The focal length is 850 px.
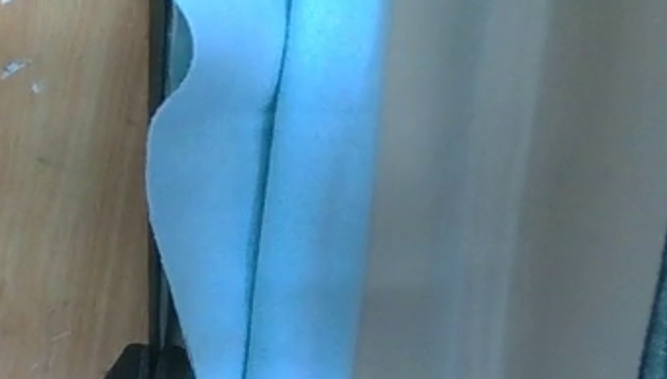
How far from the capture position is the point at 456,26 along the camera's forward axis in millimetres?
121

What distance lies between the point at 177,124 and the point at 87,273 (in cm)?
3.3

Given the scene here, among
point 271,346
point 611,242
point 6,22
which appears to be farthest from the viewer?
point 271,346

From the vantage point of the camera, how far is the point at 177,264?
0.426 ft

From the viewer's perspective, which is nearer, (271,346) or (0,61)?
(0,61)

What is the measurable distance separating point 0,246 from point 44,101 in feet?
0.08

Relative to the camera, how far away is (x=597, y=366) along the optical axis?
9.8cm

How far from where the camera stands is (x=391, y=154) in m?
0.13

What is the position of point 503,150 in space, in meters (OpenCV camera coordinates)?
(0.021, -0.005, 0.114)

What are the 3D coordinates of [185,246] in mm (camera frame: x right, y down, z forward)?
(-23, 9, 130)

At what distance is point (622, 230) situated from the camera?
0.09m

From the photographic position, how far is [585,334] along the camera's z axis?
0.327 ft

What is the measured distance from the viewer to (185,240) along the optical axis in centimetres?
13.0

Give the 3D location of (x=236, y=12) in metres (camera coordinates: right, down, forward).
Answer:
(-0.014, -0.026, 0.124)

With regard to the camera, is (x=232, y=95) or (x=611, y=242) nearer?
(x=611, y=242)

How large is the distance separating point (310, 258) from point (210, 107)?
0.03 m

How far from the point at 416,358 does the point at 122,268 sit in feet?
0.17

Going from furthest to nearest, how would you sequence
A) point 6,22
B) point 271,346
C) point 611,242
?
point 271,346 → point 6,22 → point 611,242

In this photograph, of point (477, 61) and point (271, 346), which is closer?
point (477, 61)

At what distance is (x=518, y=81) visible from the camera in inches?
4.38

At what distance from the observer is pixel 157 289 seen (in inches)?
5.81

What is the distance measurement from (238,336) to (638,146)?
71 millimetres
